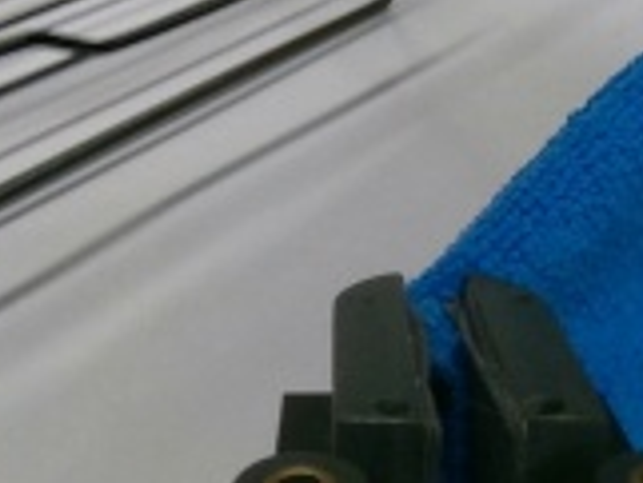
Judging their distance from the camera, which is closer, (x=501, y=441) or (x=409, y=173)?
(x=501, y=441)

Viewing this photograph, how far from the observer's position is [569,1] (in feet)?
0.999

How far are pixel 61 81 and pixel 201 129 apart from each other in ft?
0.134

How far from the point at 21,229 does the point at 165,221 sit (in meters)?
0.033

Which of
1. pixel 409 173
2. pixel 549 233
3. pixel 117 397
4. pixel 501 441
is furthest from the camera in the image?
pixel 409 173

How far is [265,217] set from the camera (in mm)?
220

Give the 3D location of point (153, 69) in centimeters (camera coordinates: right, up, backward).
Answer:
(-4.7, 4.8, -24.9)

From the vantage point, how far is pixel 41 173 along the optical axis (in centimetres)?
21.5

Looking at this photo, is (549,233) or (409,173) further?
(409,173)

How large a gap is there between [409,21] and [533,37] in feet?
0.137

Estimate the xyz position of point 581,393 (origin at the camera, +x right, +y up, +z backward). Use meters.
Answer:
(0.020, -0.012, -0.066)

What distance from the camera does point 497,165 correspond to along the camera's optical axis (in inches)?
9.65

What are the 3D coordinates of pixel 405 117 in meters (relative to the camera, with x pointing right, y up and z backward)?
(0.024, 0.035, -0.252)

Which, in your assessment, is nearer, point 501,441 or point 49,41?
point 501,441

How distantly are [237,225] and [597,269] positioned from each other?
0.403 feet

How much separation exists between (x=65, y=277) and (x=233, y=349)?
42 mm

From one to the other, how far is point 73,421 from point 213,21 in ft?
0.451

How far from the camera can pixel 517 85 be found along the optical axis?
269 millimetres

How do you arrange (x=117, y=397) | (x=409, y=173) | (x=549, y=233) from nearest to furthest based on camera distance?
(x=549, y=233), (x=117, y=397), (x=409, y=173)

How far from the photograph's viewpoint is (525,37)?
0.287 m

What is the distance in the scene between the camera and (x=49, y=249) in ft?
0.668

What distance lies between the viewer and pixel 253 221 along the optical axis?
0.218m

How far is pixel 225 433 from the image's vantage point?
0.590ft
